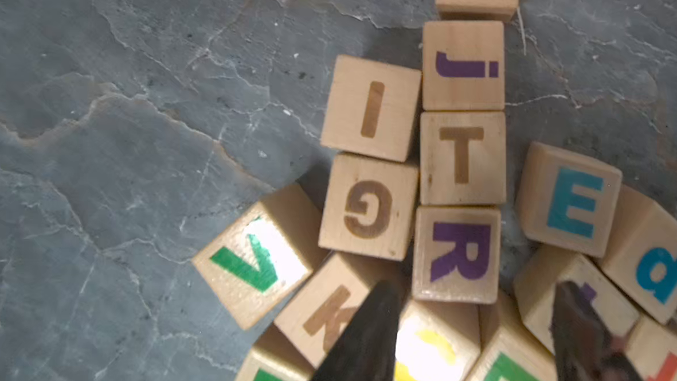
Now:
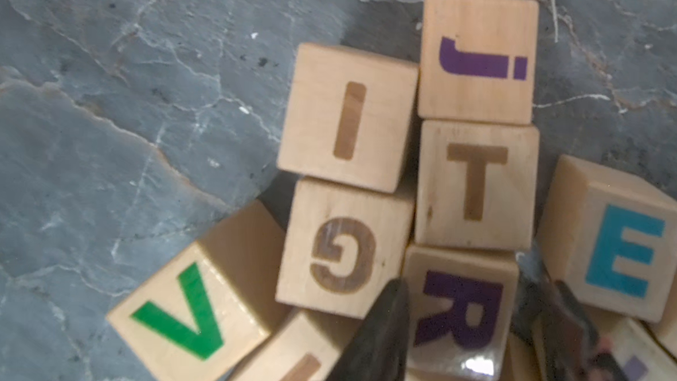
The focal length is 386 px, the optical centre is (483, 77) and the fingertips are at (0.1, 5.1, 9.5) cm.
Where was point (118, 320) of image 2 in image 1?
[200, 262]
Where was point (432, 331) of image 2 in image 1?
[442, 268]
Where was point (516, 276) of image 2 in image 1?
[499, 221]
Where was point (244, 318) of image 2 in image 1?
[293, 260]
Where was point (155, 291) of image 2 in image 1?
[228, 239]
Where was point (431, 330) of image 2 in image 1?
[442, 267]
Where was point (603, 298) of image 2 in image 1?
[560, 238]
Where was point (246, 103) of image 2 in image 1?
[289, 107]
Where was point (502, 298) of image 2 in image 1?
[491, 236]
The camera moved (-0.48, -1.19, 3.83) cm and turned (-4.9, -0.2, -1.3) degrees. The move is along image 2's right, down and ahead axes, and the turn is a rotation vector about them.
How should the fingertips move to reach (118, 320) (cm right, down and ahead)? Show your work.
Match in image 1: (200, 262)
Lens distortion: small
With the camera's turn undone = (200, 262) rotated by (4.9, 0.2, 1.3) degrees = (208, 216)
Parallax in y = 216 - 320 = -104 px
Pixels from centre = 216 - 77 = 139 px
Depth = (focal length × move down - pixels from centre × move ahead) / parallax = (386 × (-1.19) - 139 × 3.83) / (-104) = (-459.34 - 532.37) / (-104) = -991.71 / (-104) = 9.5 cm
Right of the camera ≈ -9.0 cm
Down from the camera ≈ 5.6 cm
From the fingertips = (right, down, depth) - fingertips = (-9.0, 5.6, 9.5) - (0.1, 5.1, 9.5) = (-9.1, 0.5, 0.0) cm
Between the fingers? no
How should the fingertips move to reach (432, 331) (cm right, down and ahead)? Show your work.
Match in image 1: (442, 268)
Lens distortion: small
With the camera's turn undone = (442, 268) rotated by (4.9, 0.2, 1.3) degrees = (441, 228)
Parallax in y = 228 - 331 = -103 px
Pixels from centre = 228 - 77 = 151 px
Depth = (focal length × move down - pixels from centre × move ahead) / parallax = (386 × (-1.19) - 151 × 3.83) / (-103) = (-459.34 - 578.33) / (-103) = -1037.67 / (-103) = 10.1 cm
Right of the camera ≈ -1.3 cm
Down from the camera ≈ 6.2 cm
From the fingertips = (right, down, depth) - fingertips = (-1.3, 6.2, 10.1) - (0.1, 5.1, 9.5) = (-1.4, 1.1, 0.6) cm
Between the fingers? maybe
